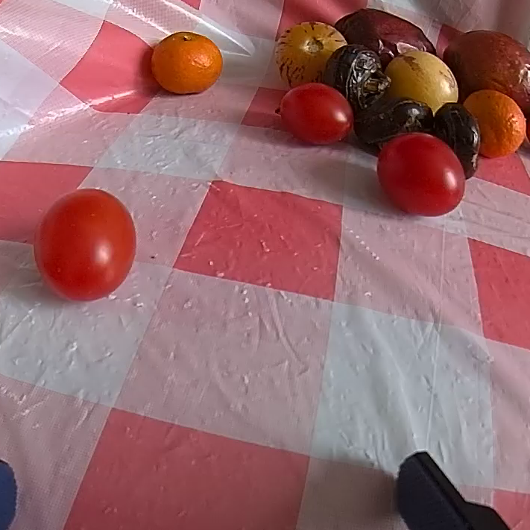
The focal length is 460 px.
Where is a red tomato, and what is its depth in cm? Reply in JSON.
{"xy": [87, 232], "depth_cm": 13.0}
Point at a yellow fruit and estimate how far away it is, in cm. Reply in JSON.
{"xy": [418, 77], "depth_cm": 19.6}
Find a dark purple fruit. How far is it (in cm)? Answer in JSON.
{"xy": [455, 124], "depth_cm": 17.2}
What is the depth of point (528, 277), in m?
0.158
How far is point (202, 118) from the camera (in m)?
0.225
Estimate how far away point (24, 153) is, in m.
0.208
